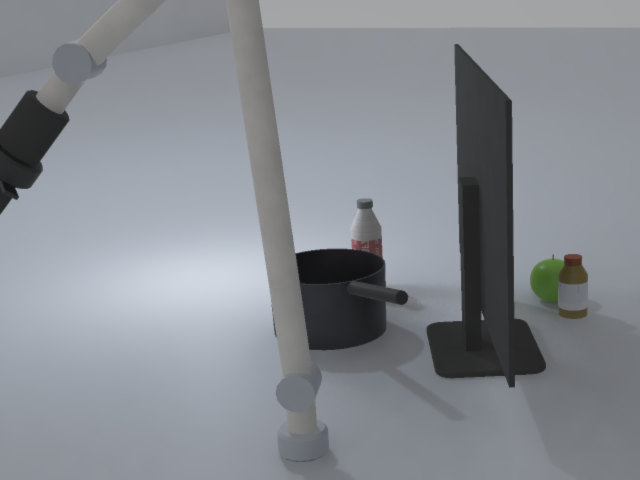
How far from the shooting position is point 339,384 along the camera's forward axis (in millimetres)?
1675

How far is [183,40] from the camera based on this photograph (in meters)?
6.80

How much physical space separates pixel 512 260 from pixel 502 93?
213 millimetres

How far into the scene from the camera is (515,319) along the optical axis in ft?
6.12

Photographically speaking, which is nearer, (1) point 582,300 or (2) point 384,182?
(1) point 582,300

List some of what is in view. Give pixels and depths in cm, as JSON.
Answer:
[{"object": "monitor", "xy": [484, 240], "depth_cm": 164.5}, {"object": "bottle", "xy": [573, 288], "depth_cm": 186.4}]

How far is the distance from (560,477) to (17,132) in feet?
2.65

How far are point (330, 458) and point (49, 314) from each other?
82.0 centimetres

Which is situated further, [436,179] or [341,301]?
[436,179]

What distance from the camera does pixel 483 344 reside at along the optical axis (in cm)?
176.7

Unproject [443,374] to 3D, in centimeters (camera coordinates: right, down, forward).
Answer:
(18.8, 20.5, 167.3)

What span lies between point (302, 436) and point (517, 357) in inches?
17.07

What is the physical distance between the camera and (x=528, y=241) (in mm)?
2327

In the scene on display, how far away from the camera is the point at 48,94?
4.573 feet

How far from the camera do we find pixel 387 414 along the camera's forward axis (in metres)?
1.56

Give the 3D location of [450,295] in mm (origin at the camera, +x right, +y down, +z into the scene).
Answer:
(241, 102, 2031)

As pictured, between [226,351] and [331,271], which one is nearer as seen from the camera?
[226,351]

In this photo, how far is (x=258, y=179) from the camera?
1354 millimetres
